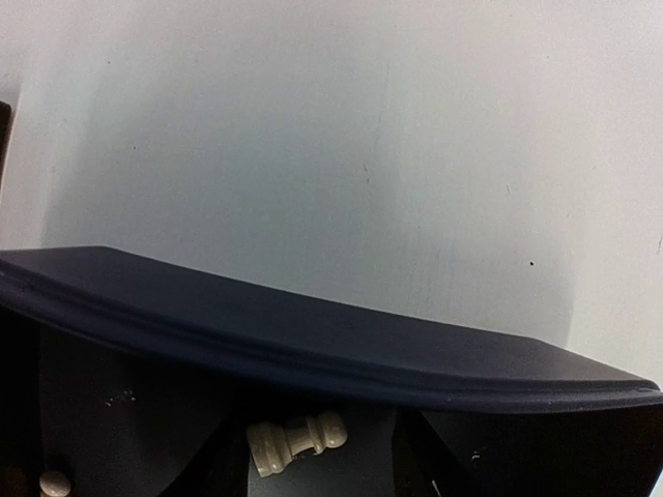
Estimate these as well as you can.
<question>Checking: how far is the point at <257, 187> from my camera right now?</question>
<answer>About 96mm.</answer>
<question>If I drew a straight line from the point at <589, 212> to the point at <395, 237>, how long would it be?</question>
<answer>About 88mm.</answer>
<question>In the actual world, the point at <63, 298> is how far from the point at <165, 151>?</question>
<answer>About 64mm.</answer>
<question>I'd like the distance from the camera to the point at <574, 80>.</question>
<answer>About 114mm.</answer>
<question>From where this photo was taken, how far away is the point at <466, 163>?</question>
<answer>About 106mm.</answer>
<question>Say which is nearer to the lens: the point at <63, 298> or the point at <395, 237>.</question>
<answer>The point at <63, 298>.</answer>
